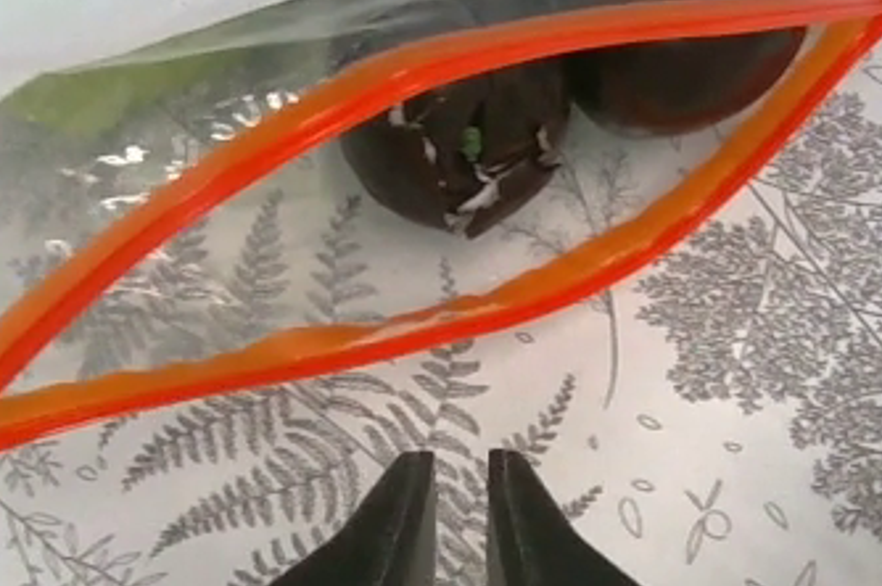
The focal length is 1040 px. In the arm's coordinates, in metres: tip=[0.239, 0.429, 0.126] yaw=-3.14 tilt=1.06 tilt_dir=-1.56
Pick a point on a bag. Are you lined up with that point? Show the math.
Bag: pixel (246, 3)
Where the gripper would land if lowered straight down: (472, 503)
Gap right in the picture ≈ -0.037 m
Gap up in the picture ≈ 0.083 m
Picture right, in the arm's axes = (cos(yaw), sin(yaw)) = (cos(-3.14), sin(-3.14)) = (-1.000, -0.002)
Picture up, in the arm's axes = (-sin(yaw), cos(yaw)) = (0.002, -1.000)
Move = gap right · picture right + gap up · picture up = -0.037 · (-1.000, -0.002) + 0.083 · (0.002, -1.000) = (0.037, -0.083) m
Goal = tip + move = (0.239, 0.429) + (0.037, -0.083) = (0.276, 0.346) m
Length of the move = √(0.037² + (-0.083)²) = 0.091 m
Lined up (within 0.02 m)? 0.091 ≥ 0.02, so no
